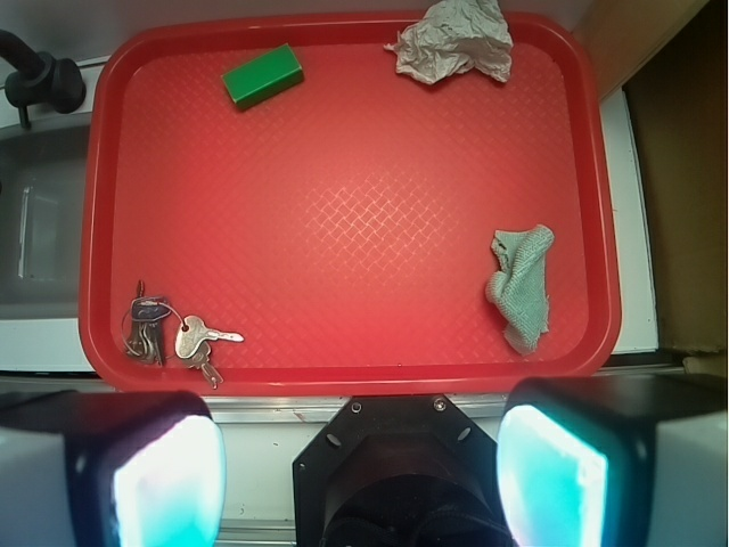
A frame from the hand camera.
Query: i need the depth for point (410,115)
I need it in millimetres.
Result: 326 mm
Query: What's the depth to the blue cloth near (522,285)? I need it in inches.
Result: 11.3 in
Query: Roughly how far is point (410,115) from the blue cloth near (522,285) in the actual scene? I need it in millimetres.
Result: 172 mm
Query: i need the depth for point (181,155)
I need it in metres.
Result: 0.325 m
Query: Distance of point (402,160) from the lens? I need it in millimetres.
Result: 322 mm
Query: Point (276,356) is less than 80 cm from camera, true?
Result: Yes
